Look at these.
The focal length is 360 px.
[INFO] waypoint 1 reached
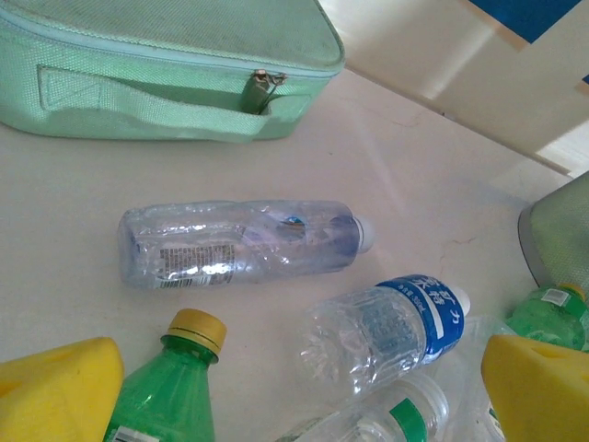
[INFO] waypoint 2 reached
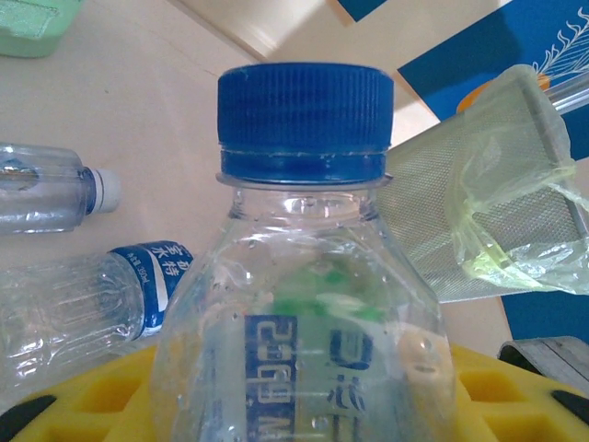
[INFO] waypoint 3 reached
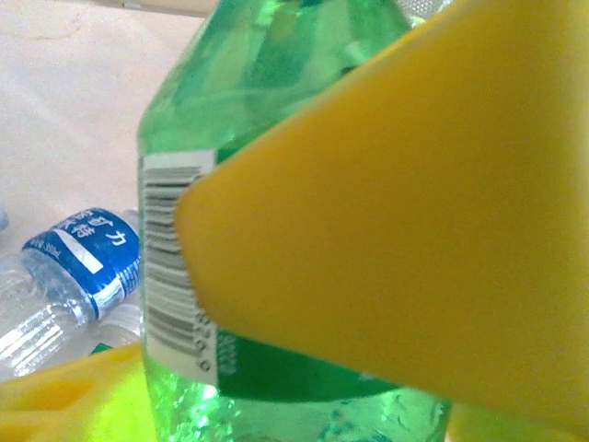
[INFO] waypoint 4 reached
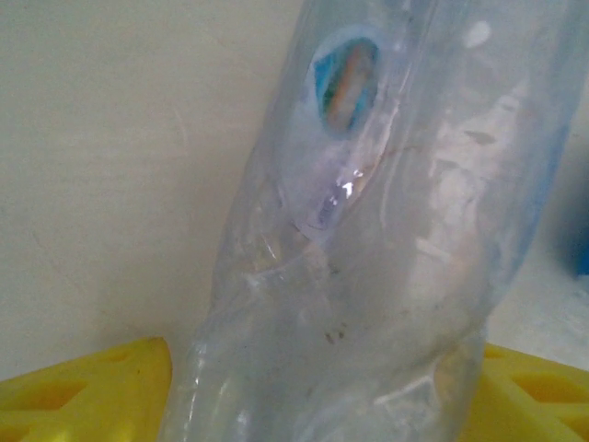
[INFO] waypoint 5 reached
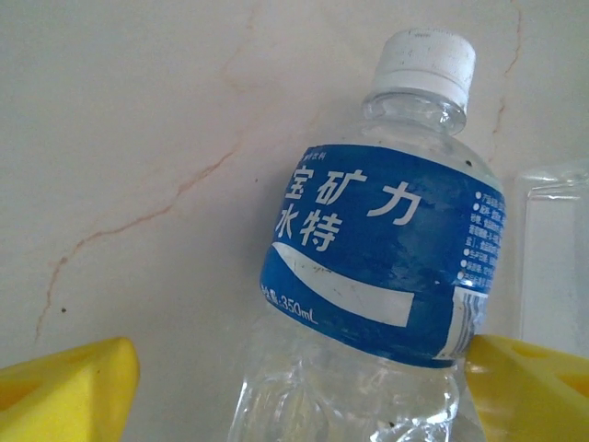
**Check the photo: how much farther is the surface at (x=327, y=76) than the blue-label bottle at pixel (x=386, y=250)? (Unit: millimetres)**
61

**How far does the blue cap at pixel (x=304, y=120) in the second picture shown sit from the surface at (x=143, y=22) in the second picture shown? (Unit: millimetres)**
393

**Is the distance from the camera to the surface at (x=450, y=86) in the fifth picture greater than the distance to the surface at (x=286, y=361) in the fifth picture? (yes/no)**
no

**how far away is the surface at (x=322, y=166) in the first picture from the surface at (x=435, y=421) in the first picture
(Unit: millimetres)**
233

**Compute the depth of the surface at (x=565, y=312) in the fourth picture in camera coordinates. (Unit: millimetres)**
121

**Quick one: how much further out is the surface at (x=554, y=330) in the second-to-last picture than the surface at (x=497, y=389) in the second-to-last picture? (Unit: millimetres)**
56

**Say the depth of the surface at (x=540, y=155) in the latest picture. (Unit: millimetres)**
167

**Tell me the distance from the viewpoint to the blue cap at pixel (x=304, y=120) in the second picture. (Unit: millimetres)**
68

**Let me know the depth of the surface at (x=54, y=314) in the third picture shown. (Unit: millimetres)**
189

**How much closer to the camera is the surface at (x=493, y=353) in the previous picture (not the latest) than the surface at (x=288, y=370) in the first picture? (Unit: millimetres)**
165

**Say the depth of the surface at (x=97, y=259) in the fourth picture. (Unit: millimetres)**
95

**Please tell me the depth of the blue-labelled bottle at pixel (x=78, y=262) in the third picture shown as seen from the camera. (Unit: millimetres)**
203

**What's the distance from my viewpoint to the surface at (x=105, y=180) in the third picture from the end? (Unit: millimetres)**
314

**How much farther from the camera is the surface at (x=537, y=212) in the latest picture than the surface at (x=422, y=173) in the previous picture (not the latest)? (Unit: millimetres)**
54

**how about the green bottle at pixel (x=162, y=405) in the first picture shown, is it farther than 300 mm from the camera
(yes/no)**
no

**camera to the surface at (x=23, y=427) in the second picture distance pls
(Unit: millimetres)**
55

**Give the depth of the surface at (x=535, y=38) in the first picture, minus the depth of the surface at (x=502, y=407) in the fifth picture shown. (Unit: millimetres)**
410

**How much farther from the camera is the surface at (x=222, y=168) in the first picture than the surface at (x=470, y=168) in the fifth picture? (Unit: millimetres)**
211

